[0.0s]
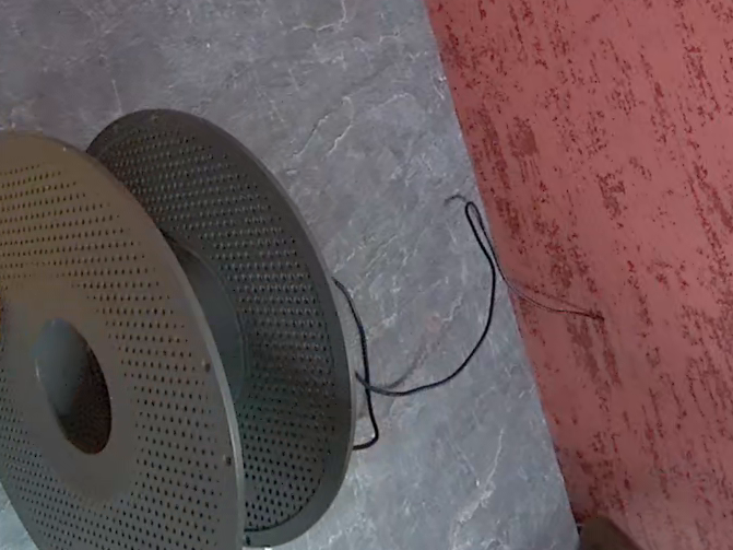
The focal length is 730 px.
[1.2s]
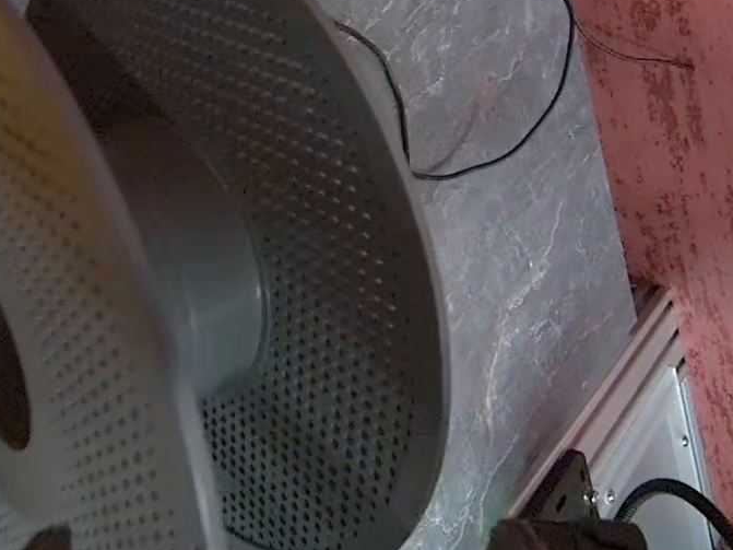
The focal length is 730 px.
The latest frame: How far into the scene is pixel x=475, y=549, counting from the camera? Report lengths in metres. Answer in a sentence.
The camera is 0.541 m from pixel x=475, y=549.
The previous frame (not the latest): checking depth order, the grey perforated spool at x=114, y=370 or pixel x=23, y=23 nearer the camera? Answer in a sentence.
The grey perforated spool at x=114, y=370 sits closer.
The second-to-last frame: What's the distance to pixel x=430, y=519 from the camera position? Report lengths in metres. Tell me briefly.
Depth: 0.640 m.
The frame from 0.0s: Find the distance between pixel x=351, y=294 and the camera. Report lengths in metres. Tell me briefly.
Maybe 0.608 m.
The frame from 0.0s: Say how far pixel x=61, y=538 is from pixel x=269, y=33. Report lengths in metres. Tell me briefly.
Roughly 0.386 m in a straight line.
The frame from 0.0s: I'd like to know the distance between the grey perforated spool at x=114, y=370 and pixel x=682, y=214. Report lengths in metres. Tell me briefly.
~0.614 m
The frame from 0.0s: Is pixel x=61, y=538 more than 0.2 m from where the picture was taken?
yes
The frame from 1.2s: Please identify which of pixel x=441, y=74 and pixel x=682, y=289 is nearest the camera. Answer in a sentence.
That would be pixel x=441, y=74.
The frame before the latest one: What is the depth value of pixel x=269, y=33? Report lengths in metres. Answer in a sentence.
Pixel x=269, y=33 sits about 0.577 m away.
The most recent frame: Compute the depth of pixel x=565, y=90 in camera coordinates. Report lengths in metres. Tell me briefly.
Roughly 0.604 m.
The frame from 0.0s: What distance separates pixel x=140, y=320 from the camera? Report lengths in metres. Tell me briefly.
Looks like 0.266 m.
